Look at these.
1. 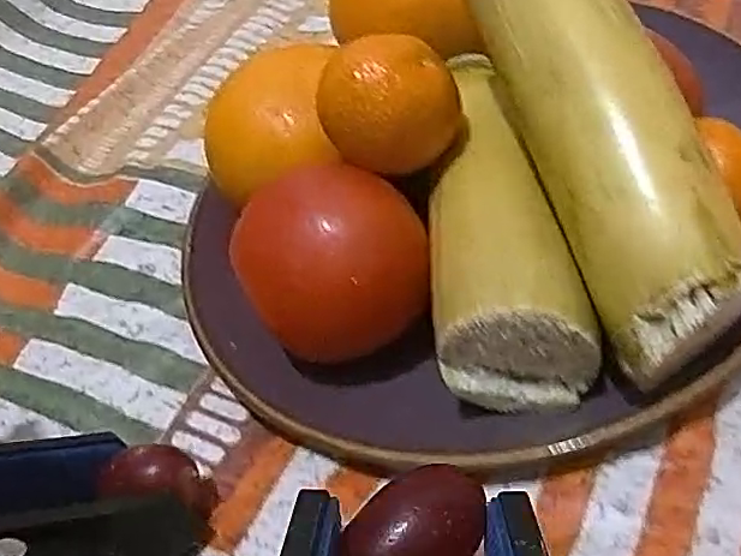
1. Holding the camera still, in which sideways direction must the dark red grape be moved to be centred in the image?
Right
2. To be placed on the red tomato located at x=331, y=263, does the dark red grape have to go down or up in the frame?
Up
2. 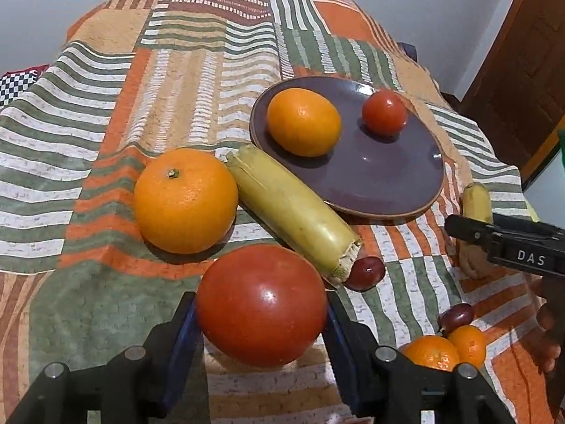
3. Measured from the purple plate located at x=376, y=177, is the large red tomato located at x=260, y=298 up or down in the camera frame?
Down
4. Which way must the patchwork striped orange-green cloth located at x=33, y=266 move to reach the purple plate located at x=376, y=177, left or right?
Right
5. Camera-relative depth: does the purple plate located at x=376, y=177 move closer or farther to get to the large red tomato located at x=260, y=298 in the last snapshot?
Closer
